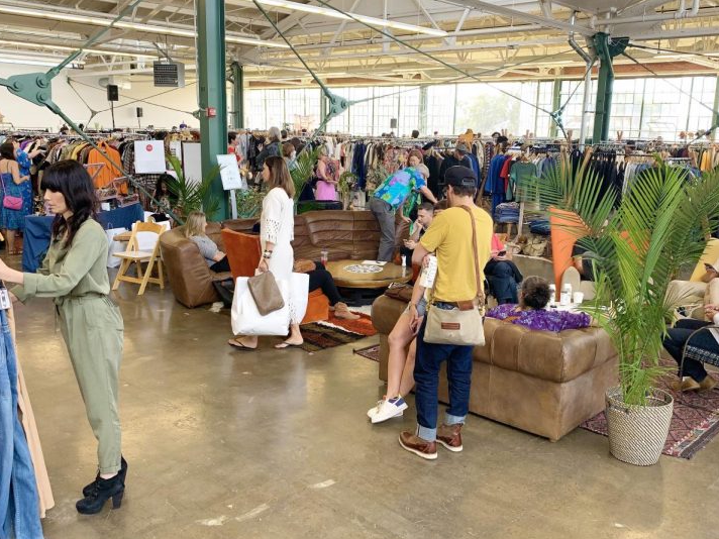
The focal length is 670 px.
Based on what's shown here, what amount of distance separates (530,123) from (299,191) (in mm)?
15767

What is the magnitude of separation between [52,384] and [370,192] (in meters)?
8.04

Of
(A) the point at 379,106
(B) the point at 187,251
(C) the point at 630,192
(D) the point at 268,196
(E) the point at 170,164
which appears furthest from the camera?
(A) the point at 379,106

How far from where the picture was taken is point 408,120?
23.9 meters

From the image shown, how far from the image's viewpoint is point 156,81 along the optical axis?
10.1 metres

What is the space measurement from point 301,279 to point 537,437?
2183mm

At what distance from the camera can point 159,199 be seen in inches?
356

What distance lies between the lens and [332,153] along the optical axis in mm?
11919

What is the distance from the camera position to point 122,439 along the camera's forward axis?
3.57 m

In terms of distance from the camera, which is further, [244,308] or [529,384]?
[244,308]

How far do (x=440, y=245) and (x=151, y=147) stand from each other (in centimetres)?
561

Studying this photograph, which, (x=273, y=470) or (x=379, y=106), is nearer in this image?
(x=273, y=470)

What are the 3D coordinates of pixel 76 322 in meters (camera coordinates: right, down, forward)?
(-1.13, 0.21, 2.66)

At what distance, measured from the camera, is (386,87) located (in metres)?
23.9

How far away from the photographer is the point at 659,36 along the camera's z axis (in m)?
10.2

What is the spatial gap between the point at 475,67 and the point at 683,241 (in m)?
15.6

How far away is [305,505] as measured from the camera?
9.75 feet

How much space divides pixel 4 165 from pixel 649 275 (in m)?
7.51

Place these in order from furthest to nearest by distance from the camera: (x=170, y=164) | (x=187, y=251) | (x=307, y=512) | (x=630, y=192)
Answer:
(x=170, y=164), (x=187, y=251), (x=630, y=192), (x=307, y=512)

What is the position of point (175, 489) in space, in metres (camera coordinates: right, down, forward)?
(-0.85, 1.01, 3.09)

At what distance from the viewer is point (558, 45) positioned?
14941mm

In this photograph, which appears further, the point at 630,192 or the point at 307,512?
the point at 630,192

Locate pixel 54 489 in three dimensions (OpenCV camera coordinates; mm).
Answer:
(-1402, 1008, 3059)
